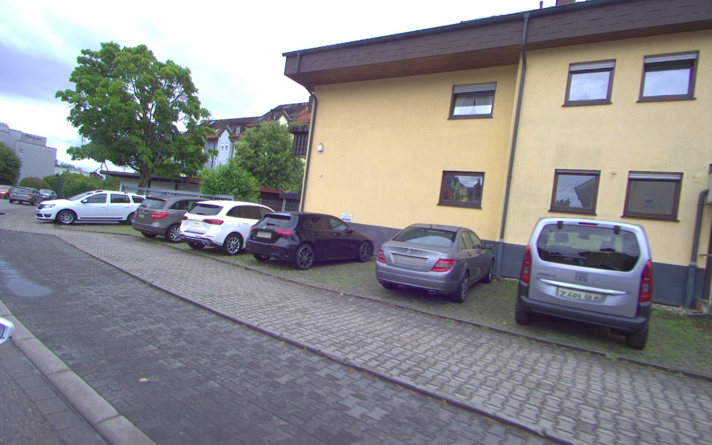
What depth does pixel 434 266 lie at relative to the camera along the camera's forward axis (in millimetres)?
6679

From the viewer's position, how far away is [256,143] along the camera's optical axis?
126 ft

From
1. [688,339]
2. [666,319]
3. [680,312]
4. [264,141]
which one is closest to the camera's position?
[688,339]

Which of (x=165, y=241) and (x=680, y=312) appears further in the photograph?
(x=165, y=241)

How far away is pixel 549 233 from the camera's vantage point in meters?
5.71

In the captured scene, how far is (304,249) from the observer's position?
9.54m

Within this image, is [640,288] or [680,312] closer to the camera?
[640,288]

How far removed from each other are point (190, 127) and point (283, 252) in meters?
18.1

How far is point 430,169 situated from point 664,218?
6.42 meters

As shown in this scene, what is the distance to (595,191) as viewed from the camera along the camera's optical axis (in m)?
9.51

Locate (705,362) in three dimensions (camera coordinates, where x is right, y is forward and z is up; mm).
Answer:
(4890, 5136, -1753)

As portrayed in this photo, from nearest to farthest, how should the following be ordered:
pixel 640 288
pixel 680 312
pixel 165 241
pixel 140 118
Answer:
pixel 640 288 < pixel 680 312 < pixel 165 241 < pixel 140 118

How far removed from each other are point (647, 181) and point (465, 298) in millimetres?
5887

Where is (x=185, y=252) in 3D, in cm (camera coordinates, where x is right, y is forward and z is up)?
(-515, 1099, -57)

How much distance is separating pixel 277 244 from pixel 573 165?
26.3 feet

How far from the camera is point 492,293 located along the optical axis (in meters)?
8.46

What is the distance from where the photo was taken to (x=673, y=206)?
8715mm

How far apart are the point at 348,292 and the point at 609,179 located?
7.29 m

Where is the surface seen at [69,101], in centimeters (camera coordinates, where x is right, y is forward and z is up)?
(-1517, 1925, 663)

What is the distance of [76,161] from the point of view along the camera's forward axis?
1956cm

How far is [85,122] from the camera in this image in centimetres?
1973

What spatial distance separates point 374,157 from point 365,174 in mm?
686

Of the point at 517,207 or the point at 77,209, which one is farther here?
the point at 77,209
